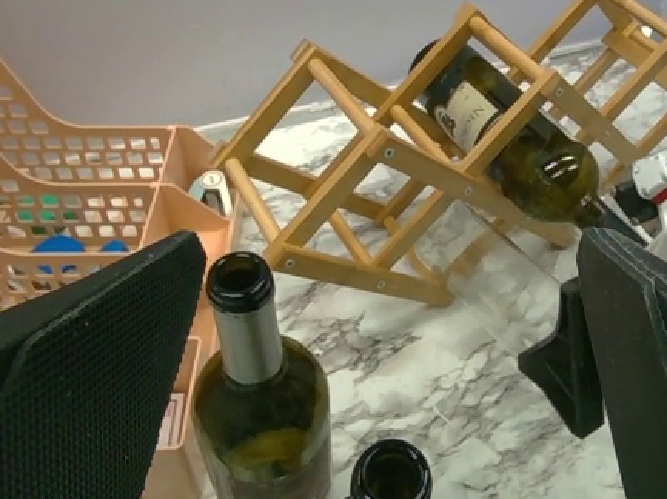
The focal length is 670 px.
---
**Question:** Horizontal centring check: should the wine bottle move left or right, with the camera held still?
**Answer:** Left

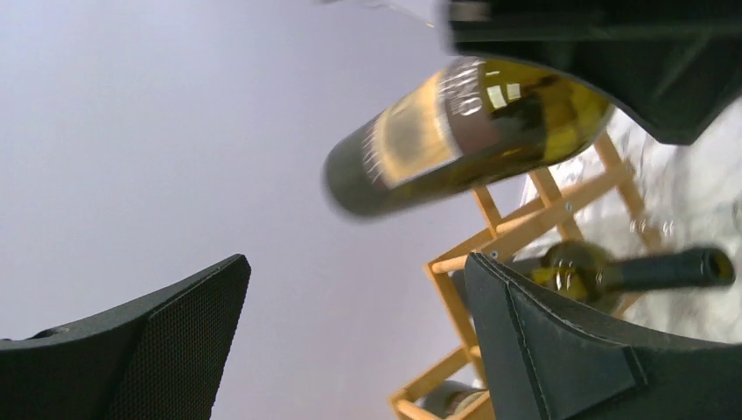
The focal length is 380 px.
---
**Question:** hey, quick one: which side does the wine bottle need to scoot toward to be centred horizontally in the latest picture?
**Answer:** Left

